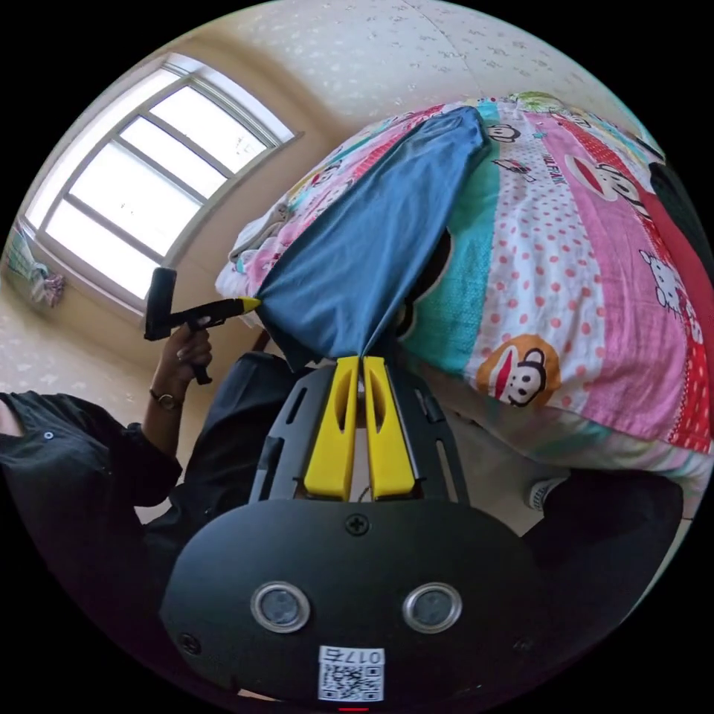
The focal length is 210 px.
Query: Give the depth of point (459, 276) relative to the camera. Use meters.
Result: about 0.189 meters
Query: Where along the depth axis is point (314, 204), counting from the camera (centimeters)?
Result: about 59.4 centimeters
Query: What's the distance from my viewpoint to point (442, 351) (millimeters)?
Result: about 196 millimeters
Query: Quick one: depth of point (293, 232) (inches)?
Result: about 20.6 inches
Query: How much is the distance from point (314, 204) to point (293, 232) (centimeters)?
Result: about 19.2 centimeters
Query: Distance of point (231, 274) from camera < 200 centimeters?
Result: yep
